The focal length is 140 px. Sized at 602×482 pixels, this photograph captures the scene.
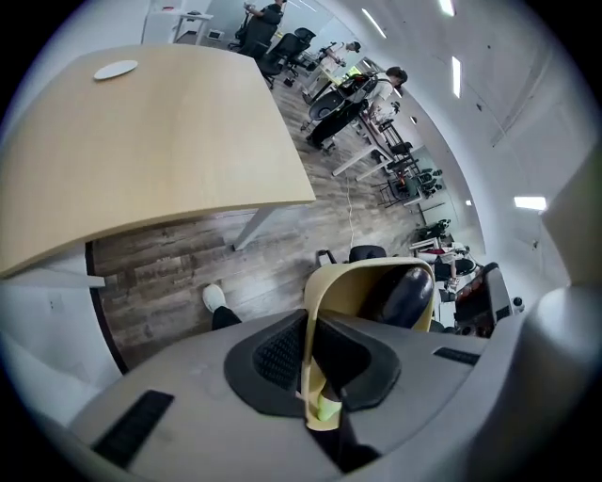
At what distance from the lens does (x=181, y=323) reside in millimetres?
584

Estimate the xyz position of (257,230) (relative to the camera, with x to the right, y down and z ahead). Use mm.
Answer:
(-187, -39, 563)

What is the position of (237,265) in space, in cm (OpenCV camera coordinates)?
(-42.8, 17.1, 87.0)

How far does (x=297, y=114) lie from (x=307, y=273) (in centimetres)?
233.1

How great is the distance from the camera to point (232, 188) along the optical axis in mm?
240

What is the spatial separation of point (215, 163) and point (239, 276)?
0.78 m

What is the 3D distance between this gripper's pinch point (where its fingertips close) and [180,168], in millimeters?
295

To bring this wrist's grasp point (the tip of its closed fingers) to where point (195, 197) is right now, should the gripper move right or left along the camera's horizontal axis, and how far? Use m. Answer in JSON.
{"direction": "left", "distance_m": 0.186}

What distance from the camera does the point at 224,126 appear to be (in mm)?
255

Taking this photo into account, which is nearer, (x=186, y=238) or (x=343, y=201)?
(x=186, y=238)

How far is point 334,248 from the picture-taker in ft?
4.74

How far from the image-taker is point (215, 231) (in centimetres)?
83.8

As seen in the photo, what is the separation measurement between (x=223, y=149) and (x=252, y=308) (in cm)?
89.9

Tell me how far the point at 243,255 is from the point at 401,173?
4.50 m

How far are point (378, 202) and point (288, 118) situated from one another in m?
2.15

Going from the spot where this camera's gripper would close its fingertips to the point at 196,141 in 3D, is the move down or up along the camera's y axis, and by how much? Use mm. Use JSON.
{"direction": "up", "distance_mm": 250}

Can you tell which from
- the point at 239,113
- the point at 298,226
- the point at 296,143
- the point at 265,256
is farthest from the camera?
the point at 296,143

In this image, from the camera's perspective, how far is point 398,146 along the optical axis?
9.177 ft

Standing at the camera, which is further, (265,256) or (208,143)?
(265,256)

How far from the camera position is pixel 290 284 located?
105.7 cm

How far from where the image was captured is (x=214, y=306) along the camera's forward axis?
646 millimetres

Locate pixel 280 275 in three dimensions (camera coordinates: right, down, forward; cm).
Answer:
(-16.6, 26.6, 103.2)

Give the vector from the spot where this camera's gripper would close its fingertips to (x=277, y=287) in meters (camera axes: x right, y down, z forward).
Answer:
(-0.197, 0.294, 0.880)

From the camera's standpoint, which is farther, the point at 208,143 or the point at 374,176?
the point at 374,176

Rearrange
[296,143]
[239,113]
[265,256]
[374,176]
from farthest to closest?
1. [374,176]
2. [296,143]
3. [265,256]
4. [239,113]

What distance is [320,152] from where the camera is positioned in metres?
1.80

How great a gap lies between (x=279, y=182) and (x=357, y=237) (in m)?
1.64
